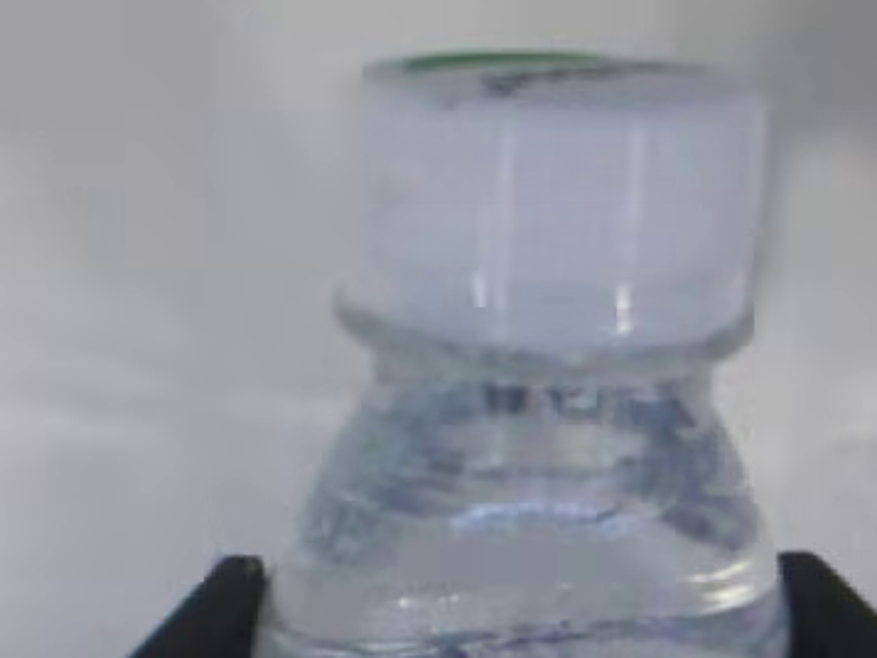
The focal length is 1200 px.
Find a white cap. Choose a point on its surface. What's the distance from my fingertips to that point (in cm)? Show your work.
Where the fingertips would meet: at (511, 592), depth: about 12.1 cm
White cap: at (553, 200), depth: about 14.1 cm
Forward = object depth - fingertip depth = 14.1 - 12.1 = 2.0 cm
Right of the fingertips: about 0.5 cm
Down from the fingertips: about -4.2 cm
Distance = sqrt(forward^2 + right^2 + down^2) = sqrt(2.0^2 + 0.5^2 + (-4.2)^2) = 4.7 cm
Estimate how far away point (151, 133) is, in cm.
16.0
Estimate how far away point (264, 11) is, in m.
0.155
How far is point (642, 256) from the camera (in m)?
0.146
